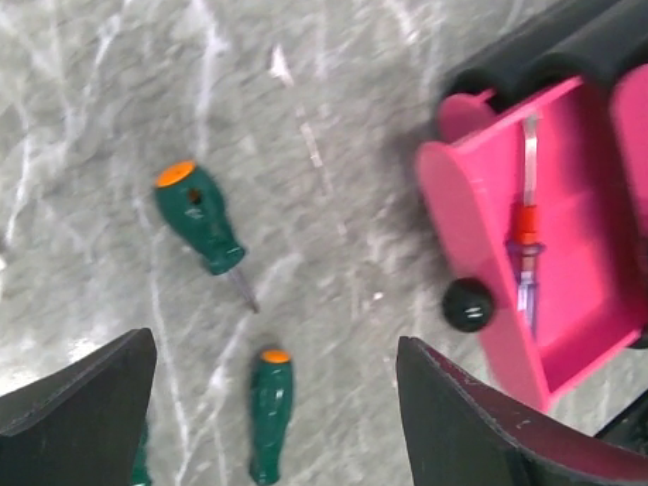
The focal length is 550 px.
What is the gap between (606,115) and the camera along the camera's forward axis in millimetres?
283

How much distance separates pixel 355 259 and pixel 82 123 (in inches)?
7.17

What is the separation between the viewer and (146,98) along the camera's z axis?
0.288 m

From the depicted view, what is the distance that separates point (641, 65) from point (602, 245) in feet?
0.451

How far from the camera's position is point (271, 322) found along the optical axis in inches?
13.43

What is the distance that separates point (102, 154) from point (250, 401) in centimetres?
17.1

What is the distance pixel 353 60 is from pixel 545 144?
0.124m

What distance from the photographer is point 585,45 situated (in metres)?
0.289

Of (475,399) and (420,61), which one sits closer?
(475,399)

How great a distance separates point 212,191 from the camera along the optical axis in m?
0.281

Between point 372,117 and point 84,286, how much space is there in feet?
0.656

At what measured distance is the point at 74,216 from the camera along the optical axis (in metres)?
0.277

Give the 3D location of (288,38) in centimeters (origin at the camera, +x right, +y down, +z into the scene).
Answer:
(-2.1, -11.6, 32.3)

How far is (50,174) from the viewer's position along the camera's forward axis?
26.9 cm

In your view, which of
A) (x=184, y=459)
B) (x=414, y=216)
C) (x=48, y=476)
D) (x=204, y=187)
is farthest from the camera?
(x=414, y=216)

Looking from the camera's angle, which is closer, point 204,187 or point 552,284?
point 204,187

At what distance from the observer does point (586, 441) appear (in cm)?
8.1

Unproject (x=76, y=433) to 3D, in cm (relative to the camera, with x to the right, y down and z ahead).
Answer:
(-4.4, 3.4, 9.4)

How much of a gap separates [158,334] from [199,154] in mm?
103

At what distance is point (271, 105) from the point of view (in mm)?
323

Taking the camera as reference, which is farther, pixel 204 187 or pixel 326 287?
pixel 326 287

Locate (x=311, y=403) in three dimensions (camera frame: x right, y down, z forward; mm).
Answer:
(-9, 107, 364)

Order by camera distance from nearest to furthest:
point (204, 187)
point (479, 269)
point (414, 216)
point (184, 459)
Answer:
point (204, 187) → point (479, 269) → point (184, 459) → point (414, 216)
